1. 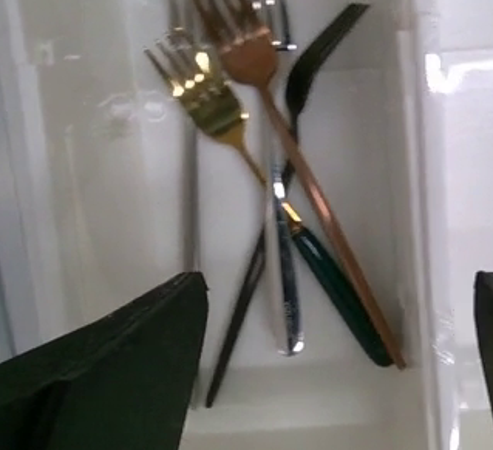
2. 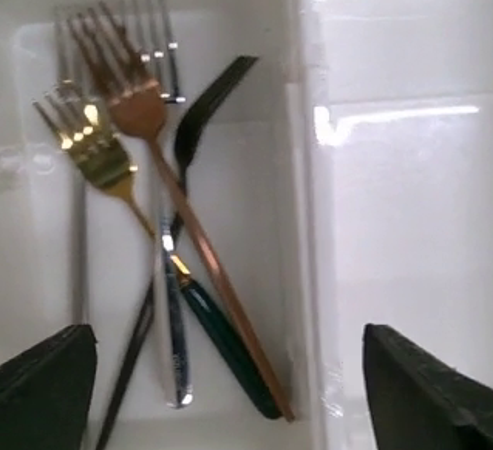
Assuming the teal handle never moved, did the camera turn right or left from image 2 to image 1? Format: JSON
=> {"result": "left"}
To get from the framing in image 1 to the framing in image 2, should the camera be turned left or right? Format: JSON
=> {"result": "right"}
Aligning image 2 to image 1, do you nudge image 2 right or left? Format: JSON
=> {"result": "right"}
